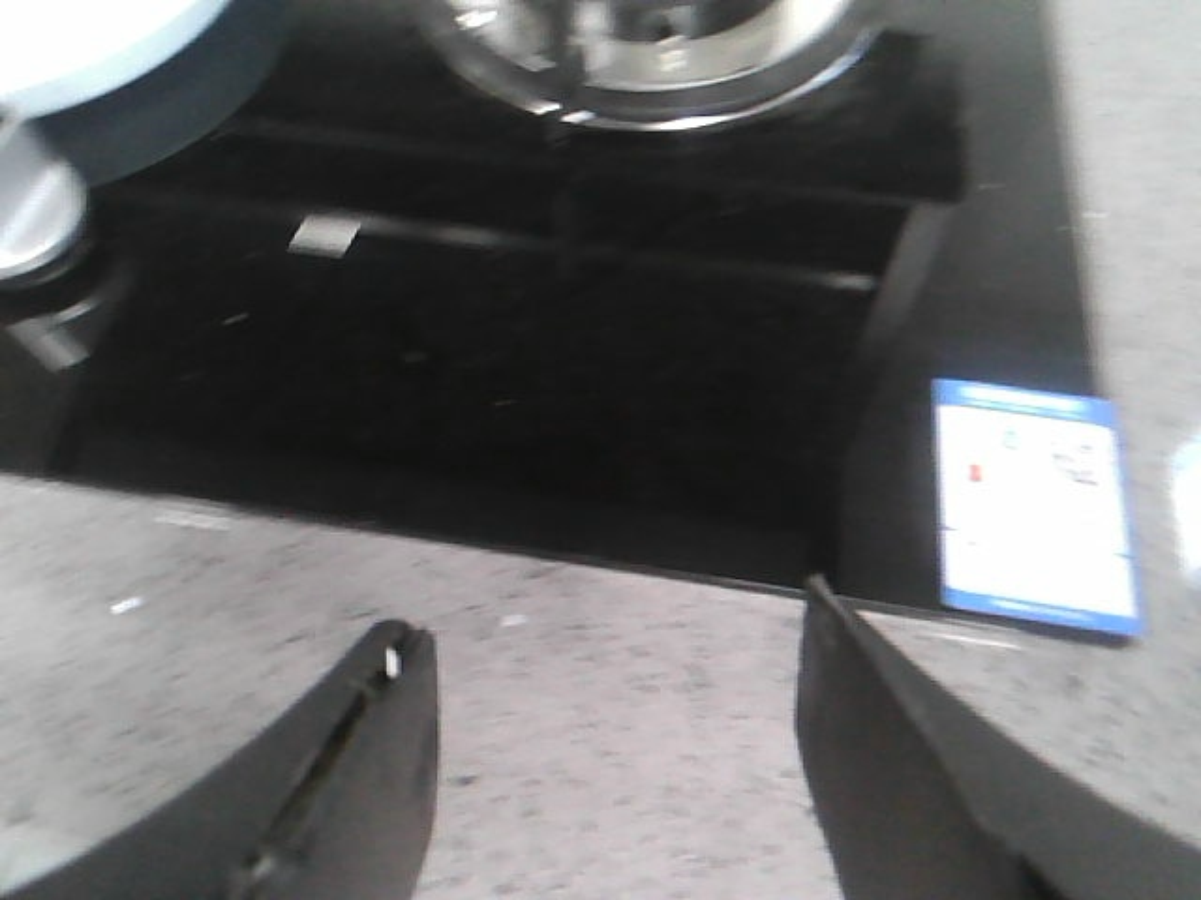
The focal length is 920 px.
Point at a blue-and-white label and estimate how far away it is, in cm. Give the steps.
Location: (1036, 495)
Edges: (939, 512), (1127, 505)
Span in the image = √((1127 − 939)² + (512 − 505)²) = 188 px
Actual span ≈ 4.9 cm
Distance from the camera = focal length × actual span ÷ span in the image = 920 × 4.9 ÷ 188 = 24.0 cm
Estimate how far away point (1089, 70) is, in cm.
33.3
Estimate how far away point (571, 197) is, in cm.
29.5
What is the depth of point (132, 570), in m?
0.241
